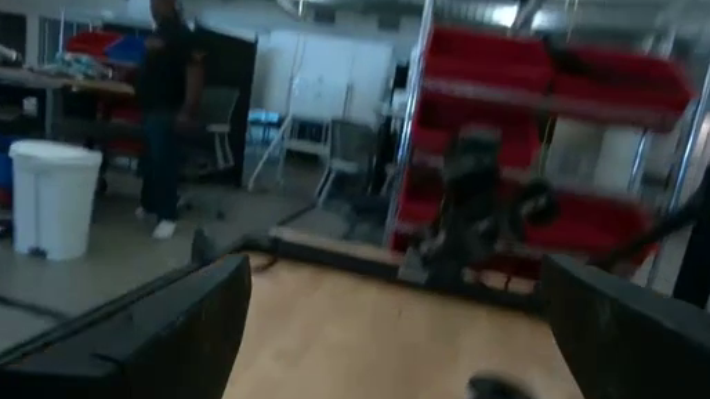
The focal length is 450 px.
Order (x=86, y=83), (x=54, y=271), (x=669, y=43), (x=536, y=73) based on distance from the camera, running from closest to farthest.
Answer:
(x=536, y=73)
(x=54, y=271)
(x=86, y=83)
(x=669, y=43)

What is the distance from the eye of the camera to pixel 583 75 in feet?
6.294

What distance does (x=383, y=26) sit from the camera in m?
4.941

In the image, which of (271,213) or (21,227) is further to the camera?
(271,213)

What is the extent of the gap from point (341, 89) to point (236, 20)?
146.2 cm

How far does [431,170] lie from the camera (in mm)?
2065

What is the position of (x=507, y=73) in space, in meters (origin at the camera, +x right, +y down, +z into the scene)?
(0.681, -0.561, 1.983)

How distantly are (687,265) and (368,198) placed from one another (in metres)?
2.720

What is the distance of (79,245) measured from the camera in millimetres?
2581

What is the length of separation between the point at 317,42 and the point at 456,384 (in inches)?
195.62

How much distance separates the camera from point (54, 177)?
2.372 metres

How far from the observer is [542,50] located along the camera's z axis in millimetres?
1948

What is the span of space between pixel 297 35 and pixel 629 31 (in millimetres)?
3271

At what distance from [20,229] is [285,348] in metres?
2.682

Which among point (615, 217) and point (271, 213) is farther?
point (271, 213)

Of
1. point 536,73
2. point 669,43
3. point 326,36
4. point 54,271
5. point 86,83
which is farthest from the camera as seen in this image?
point 326,36

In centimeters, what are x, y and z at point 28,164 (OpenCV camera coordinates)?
(-174.5, -18.5, 237.0)

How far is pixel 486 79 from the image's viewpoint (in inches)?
79.07

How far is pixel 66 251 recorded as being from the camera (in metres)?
2.526

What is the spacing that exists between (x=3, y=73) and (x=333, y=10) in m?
3.213

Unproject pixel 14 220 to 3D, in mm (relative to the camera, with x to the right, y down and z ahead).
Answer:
(-1940, 118, 2530)

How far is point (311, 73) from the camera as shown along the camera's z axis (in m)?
5.068

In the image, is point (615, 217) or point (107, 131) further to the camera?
point (107, 131)
